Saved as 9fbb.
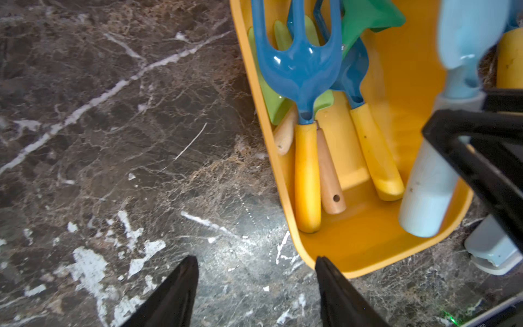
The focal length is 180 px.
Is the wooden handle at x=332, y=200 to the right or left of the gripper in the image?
Right.

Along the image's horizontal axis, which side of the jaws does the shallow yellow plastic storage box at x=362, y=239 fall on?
Right.

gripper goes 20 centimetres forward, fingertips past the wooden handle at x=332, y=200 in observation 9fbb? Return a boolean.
True

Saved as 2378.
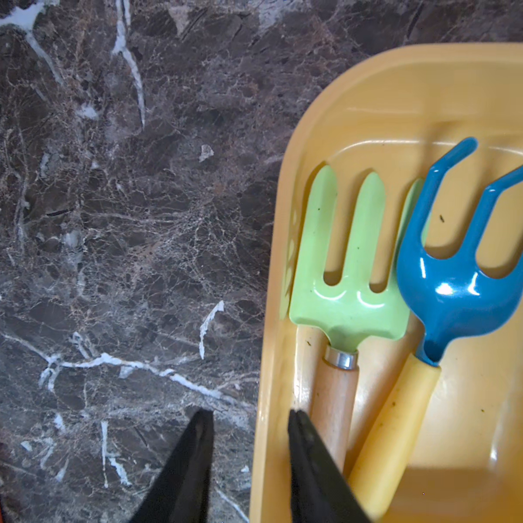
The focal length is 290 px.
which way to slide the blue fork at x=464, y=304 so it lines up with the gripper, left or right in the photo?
Left.

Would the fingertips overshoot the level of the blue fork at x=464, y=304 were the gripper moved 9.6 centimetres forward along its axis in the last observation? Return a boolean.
True

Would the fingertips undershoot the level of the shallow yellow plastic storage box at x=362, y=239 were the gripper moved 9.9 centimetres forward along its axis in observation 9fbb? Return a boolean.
False

